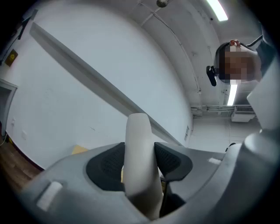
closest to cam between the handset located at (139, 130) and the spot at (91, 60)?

The handset located at (139, 130), it seems.

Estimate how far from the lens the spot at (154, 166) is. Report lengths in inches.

Looks like 3.0 inches.

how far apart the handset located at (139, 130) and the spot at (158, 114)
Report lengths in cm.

Roughly 105.5 centimeters.

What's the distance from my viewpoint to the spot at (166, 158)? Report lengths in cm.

I'd say 6.6 centimeters.

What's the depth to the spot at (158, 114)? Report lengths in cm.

Its depth is about 111.0 centimeters.

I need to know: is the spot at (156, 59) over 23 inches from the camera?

yes

